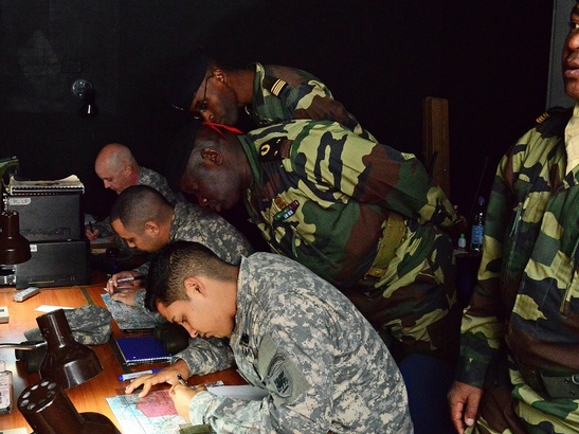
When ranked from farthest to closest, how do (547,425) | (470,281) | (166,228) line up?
1. (470,281)
2. (166,228)
3. (547,425)

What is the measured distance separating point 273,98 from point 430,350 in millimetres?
1309

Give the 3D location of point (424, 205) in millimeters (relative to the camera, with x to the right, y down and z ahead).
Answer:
(493, -41, 2721)

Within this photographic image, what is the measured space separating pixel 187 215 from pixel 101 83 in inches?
72.9

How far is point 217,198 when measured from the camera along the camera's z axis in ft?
8.75

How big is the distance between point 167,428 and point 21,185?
79.3 inches

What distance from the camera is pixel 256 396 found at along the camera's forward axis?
2055mm

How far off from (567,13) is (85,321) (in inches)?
91.2

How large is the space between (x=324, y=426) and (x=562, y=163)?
0.84 m

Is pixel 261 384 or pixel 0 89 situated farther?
pixel 0 89

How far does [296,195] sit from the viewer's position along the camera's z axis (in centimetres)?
264

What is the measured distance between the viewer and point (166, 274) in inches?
80.4

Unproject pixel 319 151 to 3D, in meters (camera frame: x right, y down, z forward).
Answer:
(0.10, -0.23, 2.63)

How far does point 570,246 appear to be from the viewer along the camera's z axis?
5.65 ft

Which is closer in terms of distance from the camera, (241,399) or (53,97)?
(241,399)

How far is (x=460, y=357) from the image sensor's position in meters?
2.08

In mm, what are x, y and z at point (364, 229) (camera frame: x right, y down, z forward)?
(268, 43, 2667)

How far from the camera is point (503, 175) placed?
6.67 ft

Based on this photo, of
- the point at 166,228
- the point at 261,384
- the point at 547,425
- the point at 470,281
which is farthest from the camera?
the point at 470,281

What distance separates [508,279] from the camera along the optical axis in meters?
1.90

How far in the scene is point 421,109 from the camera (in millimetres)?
5156

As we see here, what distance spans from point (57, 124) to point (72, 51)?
448 millimetres

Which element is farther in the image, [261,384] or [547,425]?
[261,384]
